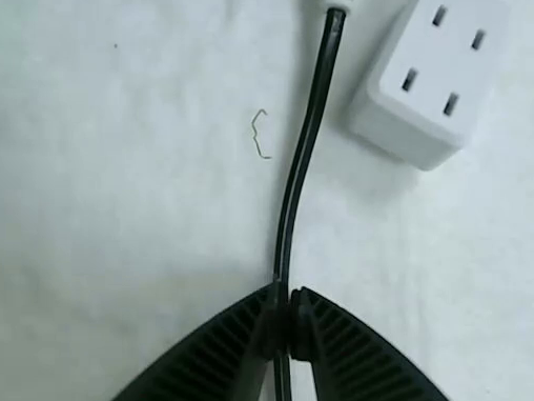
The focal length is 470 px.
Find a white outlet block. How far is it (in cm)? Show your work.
Location: (429, 77)
Edge pixels: (386, 41), (485, 96)
Span in pixels = √((485 − 386)² + (96 − 41)²) = 113 px
Physical span ≈ 2.8 cm
Depth = focal length × physical span ÷ span in pixels = 470 × 2.8 ÷ 113 = 11.6 cm
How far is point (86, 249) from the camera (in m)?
0.127
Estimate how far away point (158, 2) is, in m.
0.131
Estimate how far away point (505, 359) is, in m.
0.146
